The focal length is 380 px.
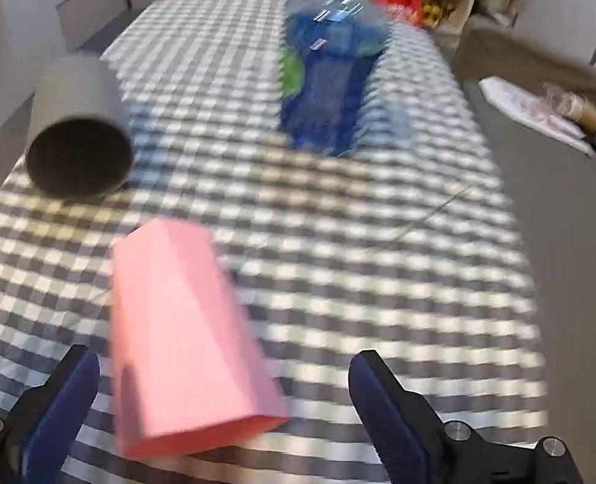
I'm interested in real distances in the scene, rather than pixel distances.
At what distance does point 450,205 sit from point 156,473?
0.254 m

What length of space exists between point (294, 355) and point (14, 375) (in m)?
0.154

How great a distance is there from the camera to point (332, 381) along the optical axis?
0.183 metres

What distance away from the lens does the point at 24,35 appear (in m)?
0.942

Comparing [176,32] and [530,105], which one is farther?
[530,105]

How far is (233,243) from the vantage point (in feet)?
0.730

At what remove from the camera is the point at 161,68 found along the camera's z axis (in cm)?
32.7

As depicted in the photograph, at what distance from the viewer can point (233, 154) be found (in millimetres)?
266

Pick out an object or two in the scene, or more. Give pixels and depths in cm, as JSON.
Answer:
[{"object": "pink cup", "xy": [186, 347], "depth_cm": 12.5}]

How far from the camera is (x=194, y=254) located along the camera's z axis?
15.9 centimetres

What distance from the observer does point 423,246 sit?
240mm

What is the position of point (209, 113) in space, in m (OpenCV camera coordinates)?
(-0.069, -0.105, 0.290)

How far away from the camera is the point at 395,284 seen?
22.1 centimetres

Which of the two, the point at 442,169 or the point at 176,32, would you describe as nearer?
the point at 442,169

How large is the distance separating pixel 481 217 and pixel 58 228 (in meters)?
0.300

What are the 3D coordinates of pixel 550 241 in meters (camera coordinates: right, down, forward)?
(0.457, -0.004, 0.565)

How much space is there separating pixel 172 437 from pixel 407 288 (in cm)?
15.8

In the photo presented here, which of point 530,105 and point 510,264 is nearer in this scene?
point 510,264
